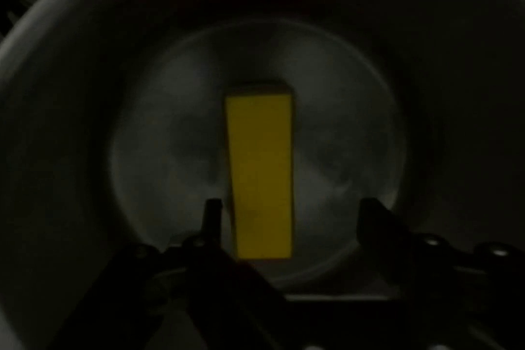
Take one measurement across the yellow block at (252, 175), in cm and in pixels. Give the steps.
Actual size ≈ 2.8 cm
Edge pixels: (231, 175), (291, 175)
Size in pixels = 291 - 231 = 60 px
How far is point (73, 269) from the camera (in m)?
0.155
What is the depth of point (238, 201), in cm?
17.0
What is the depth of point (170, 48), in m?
0.168
